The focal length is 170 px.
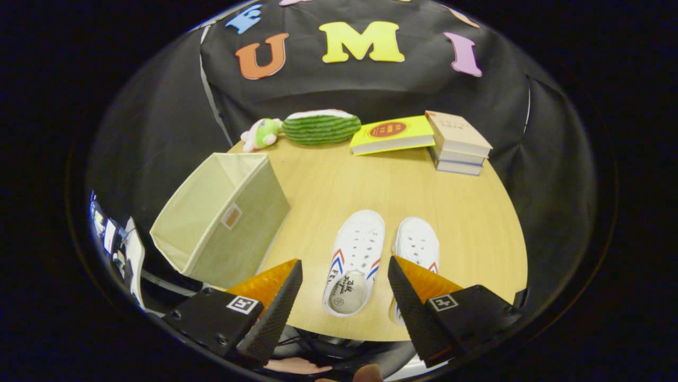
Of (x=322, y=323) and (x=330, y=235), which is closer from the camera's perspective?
(x=322, y=323)

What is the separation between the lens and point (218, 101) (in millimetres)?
726

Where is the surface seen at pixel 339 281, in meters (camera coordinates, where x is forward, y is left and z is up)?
(0.246, 0.007, -0.153)

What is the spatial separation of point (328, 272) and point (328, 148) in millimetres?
482

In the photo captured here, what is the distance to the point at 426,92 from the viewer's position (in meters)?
0.58

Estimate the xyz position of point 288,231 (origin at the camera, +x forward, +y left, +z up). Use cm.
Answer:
(37.8, 12.9, -8.8)

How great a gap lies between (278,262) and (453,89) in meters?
0.99

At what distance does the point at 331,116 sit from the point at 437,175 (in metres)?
0.40

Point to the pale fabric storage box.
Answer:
(220, 217)

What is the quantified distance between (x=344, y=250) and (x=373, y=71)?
79.0 cm

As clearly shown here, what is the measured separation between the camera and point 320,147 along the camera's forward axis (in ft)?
2.06

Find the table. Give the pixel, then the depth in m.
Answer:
(450,211), 0.352 m

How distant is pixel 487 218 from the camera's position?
316 millimetres

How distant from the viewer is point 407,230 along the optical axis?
289 mm

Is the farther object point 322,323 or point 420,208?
point 420,208

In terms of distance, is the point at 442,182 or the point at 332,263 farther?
the point at 442,182

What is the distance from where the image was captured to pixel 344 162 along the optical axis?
0.54 metres

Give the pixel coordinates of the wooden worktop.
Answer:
(371, 180)

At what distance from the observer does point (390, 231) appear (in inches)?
13.59

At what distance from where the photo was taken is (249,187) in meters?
0.27
